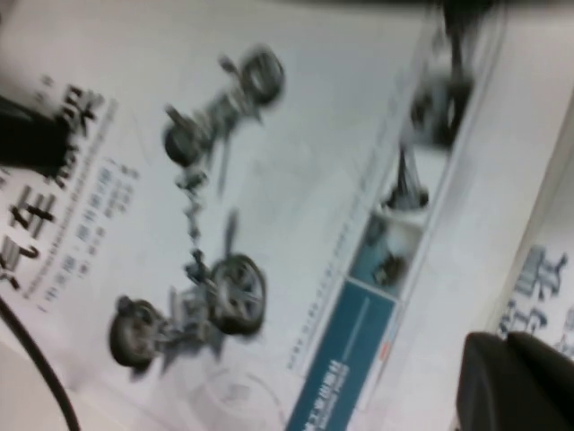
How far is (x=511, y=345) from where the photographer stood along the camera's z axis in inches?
4.25

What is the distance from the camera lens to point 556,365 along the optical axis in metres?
0.10

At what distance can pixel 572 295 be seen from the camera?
0.17 m

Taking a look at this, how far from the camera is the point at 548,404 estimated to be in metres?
0.09

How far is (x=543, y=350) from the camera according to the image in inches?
4.15
